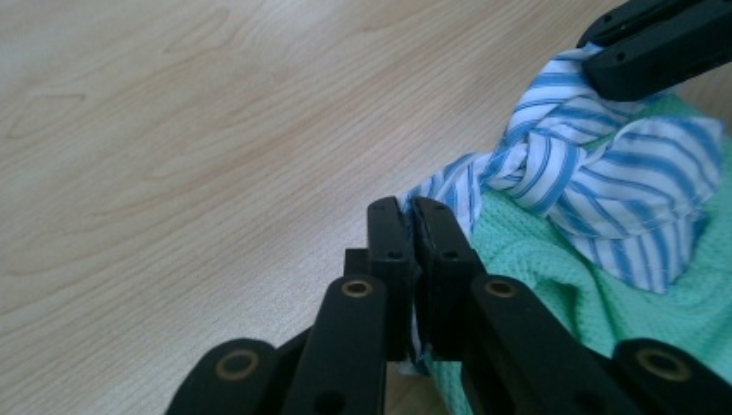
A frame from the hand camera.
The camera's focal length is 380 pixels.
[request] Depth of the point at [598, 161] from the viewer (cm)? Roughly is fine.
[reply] 13 cm.
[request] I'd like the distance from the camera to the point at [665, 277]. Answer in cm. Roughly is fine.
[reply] 13 cm.
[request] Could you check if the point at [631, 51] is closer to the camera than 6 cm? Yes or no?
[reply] No.
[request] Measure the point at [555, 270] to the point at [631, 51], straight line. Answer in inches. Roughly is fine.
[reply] 3 in.
